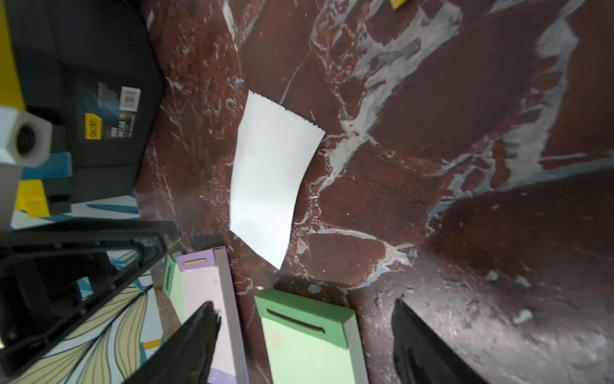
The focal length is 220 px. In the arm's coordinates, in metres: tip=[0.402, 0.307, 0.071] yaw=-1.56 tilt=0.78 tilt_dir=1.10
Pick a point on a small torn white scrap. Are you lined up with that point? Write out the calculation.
Small torn white scrap: at (278, 139)
Spot straight below the gripper: (364, 263)
Offset right in the picture ~ -0.075 m
Offset up in the picture ~ 0.077 m
Picture right, in the arm's axes = (cos(yaw), sin(yaw)) = (cos(-1.56), sin(-1.56)) = (0.011, -1.000)
Picture up, in the arm's axes = (-sin(yaw), cos(yaw)) = (1.000, 0.011)
Move = offset right * picture right + offset up * picture up = -0.075 * (0.011, -1.000) + 0.077 * (1.000, 0.011) = (0.076, 0.076) m
New position = tip + move = (0.402, 0.307) + (0.076, 0.076) = (0.478, 0.383) m
Length of the move = sqrt(0.076**2 + 0.076**2) = 0.107 m
Lined up (within 0.02 m)? 0.107 >= 0.02, so no
